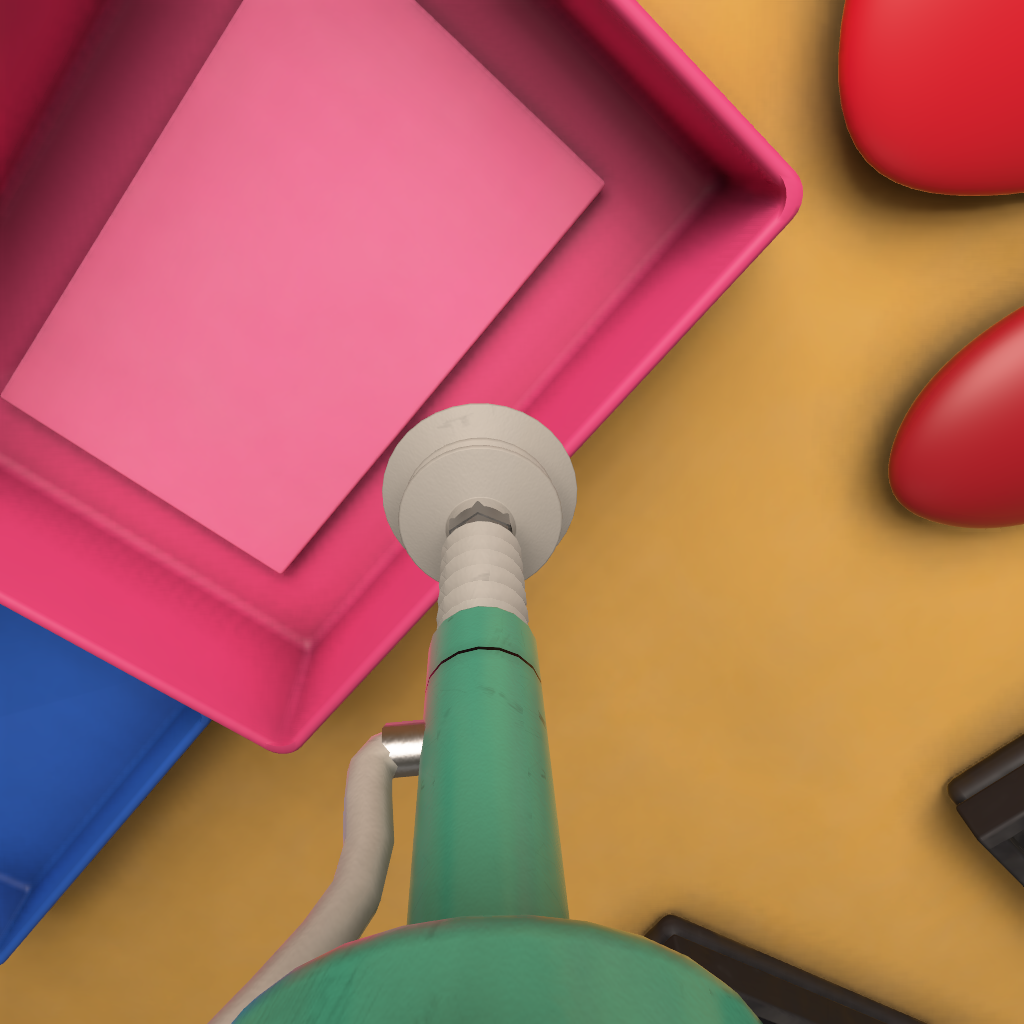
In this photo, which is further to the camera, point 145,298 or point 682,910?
point 682,910

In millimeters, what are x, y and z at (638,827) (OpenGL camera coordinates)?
(88, -219, -571)

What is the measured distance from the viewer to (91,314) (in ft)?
1.249

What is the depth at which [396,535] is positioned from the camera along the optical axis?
193 mm

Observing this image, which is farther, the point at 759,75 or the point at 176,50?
the point at 759,75

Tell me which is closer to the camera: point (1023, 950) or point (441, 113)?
point (441, 113)

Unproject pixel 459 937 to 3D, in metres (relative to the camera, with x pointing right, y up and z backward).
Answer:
(-0.004, -0.031, -0.061)

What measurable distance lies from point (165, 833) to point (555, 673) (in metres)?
0.286

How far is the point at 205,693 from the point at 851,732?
403 millimetres

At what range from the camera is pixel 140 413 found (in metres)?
0.403

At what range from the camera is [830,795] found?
1.862 ft

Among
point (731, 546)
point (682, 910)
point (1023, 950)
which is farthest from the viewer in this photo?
point (1023, 950)

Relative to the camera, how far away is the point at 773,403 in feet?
1.436

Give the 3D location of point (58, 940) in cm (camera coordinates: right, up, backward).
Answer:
(-32.5, -30.7, -59.0)

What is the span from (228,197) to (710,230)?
0.693ft

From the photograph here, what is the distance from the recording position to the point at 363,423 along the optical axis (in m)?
0.411

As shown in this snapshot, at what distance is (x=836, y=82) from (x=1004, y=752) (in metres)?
0.433

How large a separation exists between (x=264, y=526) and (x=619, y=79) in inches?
10.81

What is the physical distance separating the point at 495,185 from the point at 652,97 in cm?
7.7

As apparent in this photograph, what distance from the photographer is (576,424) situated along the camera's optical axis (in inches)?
13.65

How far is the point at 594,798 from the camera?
0.557m

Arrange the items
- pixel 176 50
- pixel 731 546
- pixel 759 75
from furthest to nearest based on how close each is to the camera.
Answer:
pixel 731 546 > pixel 759 75 > pixel 176 50

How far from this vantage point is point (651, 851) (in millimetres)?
582
